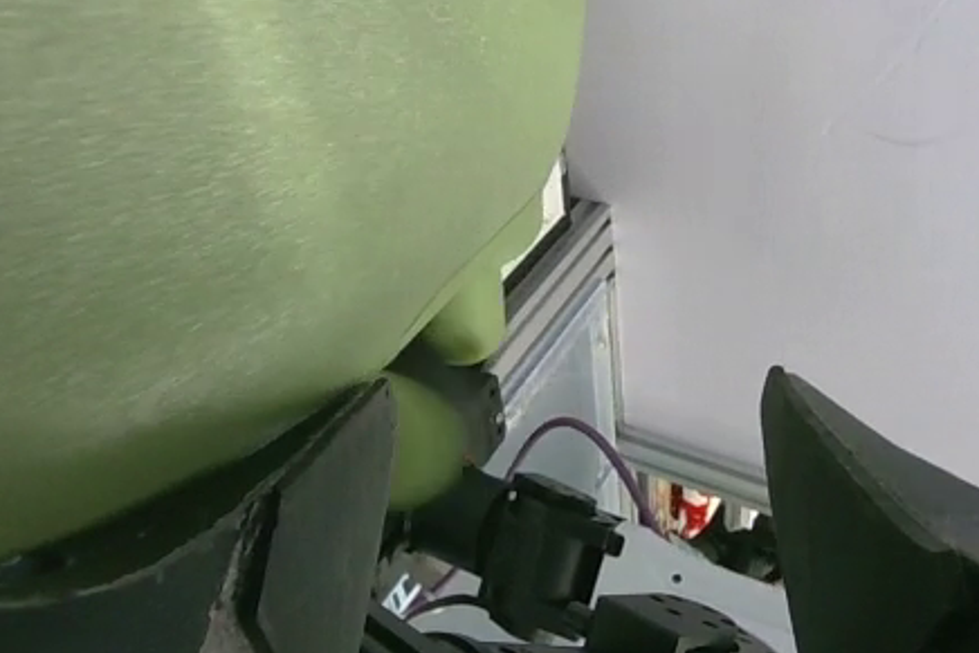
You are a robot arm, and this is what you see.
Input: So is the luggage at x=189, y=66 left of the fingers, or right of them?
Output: Left.
